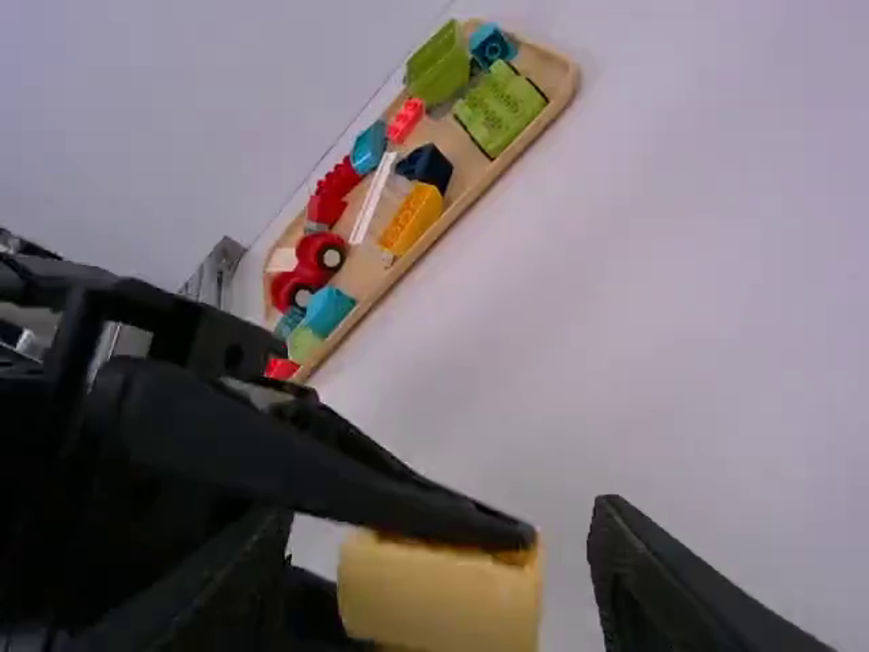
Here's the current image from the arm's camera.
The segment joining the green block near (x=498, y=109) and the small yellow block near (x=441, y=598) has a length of 401 mm.
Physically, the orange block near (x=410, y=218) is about 62 mm in length.
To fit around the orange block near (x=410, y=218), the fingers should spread 27 mm.
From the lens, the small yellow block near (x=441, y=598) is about 82 mm away.
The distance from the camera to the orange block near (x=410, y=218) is 426 mm.
